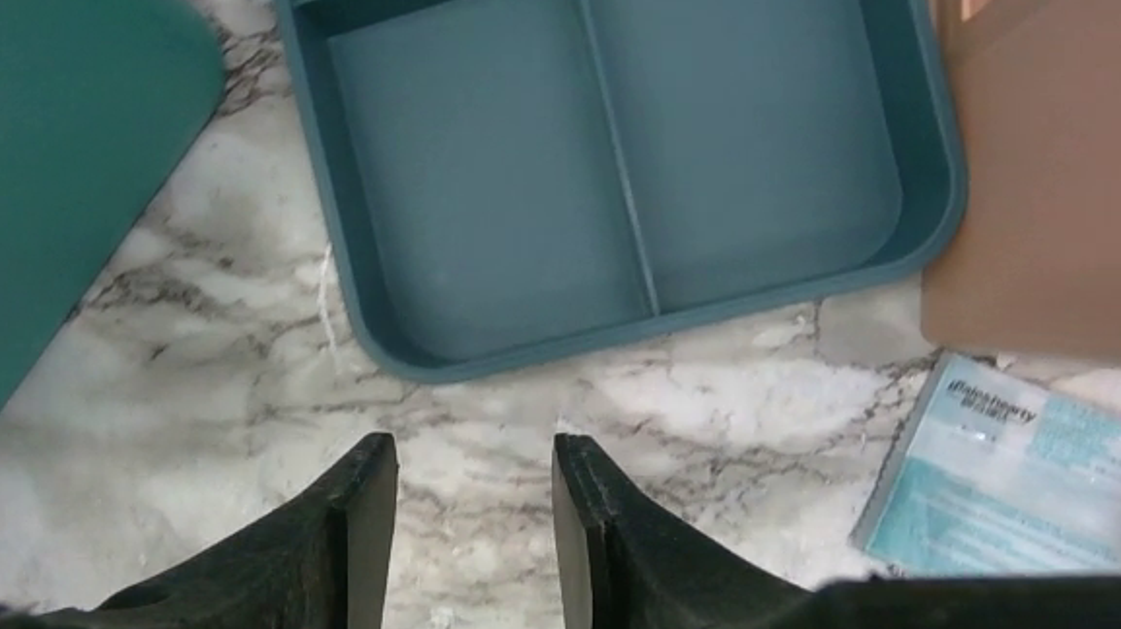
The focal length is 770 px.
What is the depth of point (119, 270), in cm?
23.9
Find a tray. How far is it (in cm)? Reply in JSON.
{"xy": [611, 113], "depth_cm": 19.3}
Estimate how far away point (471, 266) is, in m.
0.222
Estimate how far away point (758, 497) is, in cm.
21.7
